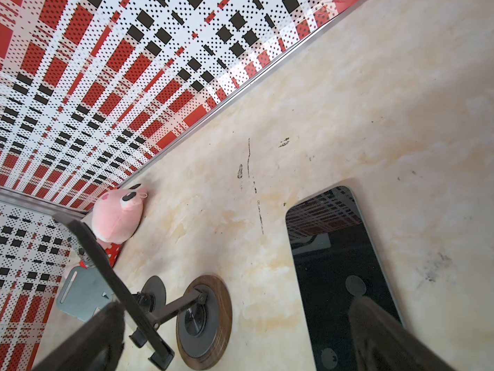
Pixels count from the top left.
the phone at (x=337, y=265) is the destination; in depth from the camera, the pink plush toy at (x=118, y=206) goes closer
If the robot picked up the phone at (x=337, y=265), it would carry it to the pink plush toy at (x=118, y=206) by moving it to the left in the frame.
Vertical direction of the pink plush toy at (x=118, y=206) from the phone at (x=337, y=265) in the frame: up
